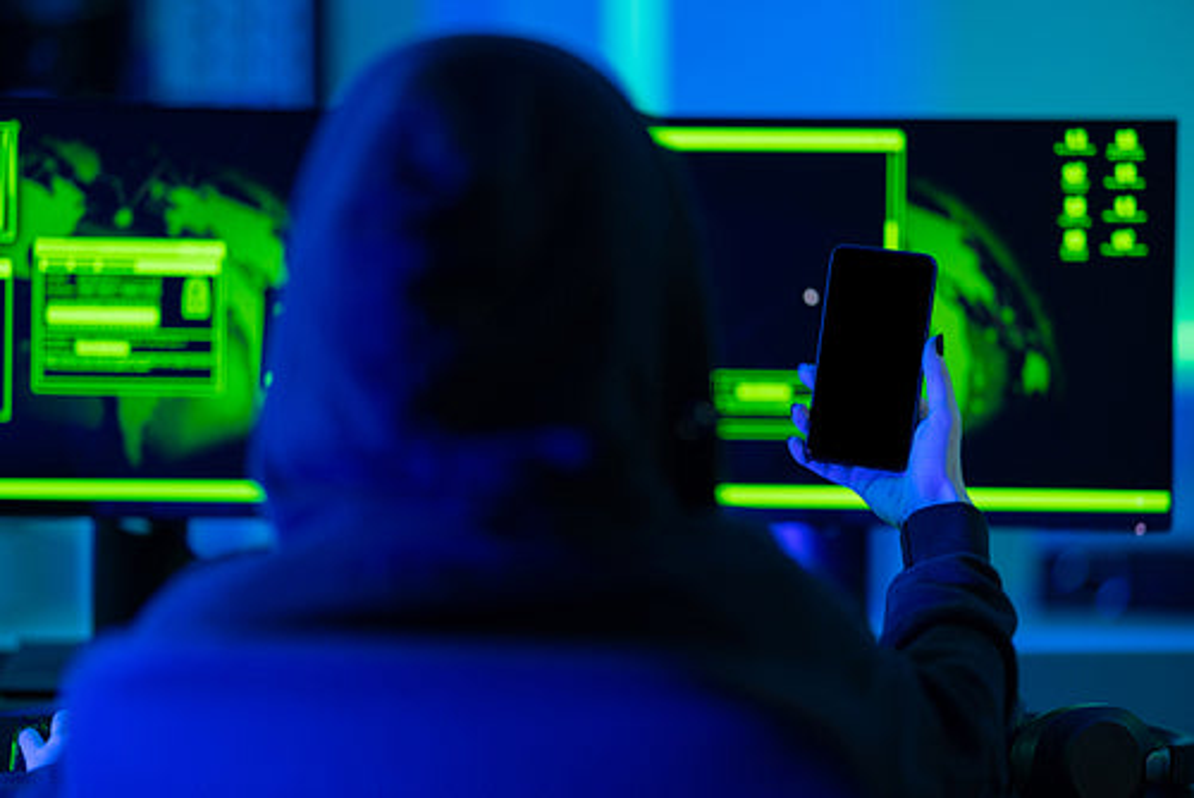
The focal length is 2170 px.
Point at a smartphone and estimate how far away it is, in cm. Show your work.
Location: (870, 357)
Edges: (856, 464), (884, 249)
Span in the image = sqrt((884 - 856)**2 + (464 - 249)**2) = 217 px
Real span ~ 16.7 cm
Distance from the camera = focal length * real span / span in the image = 2170 * 16.7 / 217 = 167.0 cm
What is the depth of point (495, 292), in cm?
113.6
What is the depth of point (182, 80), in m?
2.203
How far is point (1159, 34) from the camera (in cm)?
217.4
